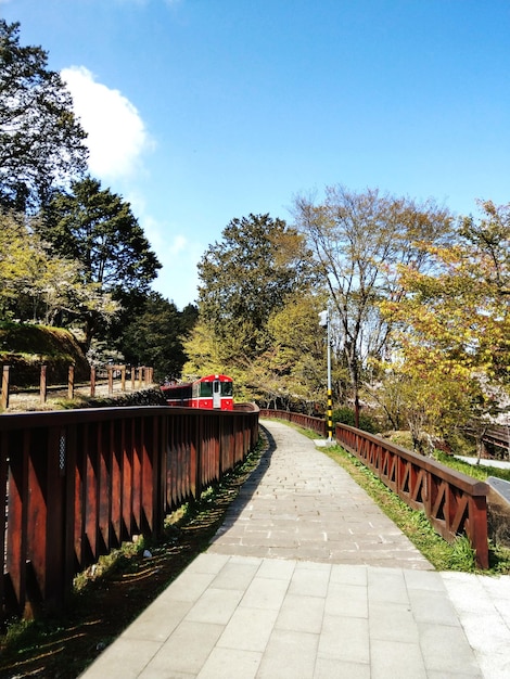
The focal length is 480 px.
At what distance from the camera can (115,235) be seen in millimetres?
39062

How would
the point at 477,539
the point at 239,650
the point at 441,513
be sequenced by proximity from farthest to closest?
the point at 441,513, the point at 477,539, the point at 239,650

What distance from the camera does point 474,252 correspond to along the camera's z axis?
1116 cm

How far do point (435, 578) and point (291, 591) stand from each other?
1148 mm

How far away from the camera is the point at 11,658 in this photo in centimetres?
228

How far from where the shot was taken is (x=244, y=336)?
3831 centimetres

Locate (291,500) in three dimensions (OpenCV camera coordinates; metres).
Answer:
(0.50, 2.21, 6.59)

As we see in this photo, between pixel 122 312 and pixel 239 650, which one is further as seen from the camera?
pixel 122 312

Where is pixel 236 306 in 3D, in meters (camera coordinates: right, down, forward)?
(-1.58, -2.76, 40.09)

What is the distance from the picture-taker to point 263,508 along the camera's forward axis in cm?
600

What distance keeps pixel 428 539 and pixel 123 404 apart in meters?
14.8

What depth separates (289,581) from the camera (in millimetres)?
3471

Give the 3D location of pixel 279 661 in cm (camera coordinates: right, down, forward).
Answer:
(12, 158, 236)

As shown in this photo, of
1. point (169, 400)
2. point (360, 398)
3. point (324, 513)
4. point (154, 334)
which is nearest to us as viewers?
point (324, 513)

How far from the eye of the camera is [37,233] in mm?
21875

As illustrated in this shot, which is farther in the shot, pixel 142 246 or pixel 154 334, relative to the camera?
pixel 154 334

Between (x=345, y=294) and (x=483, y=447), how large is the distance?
376 inches

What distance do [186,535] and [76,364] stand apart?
1805 centimetres

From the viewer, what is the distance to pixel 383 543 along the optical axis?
456 centimetres

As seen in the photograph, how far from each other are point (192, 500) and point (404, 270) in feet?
29.0

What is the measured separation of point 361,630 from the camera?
2.71 metres

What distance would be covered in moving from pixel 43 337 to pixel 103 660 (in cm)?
1870

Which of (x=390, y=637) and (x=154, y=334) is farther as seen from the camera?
(x=154, y=334)
